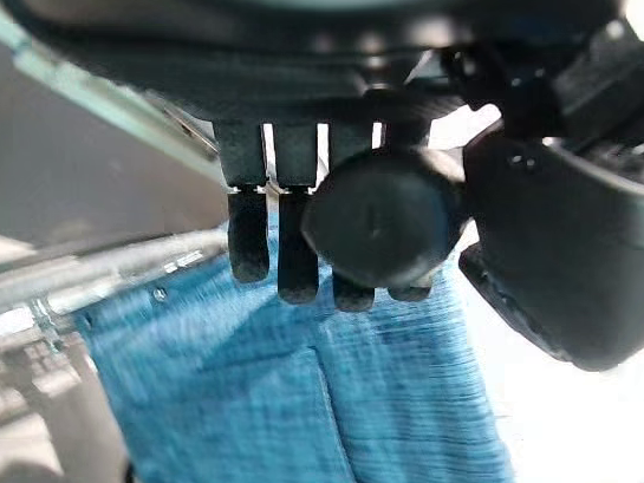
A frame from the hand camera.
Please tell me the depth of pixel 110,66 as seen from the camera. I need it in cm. roughly 5.6 centimetres
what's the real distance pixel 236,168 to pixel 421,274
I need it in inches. roughly 2.7 inches
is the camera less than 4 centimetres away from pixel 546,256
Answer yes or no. no
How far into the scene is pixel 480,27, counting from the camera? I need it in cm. roughly 5.0 centimetres
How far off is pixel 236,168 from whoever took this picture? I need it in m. roughly 0.116 metres
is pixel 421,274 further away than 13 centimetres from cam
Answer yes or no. no
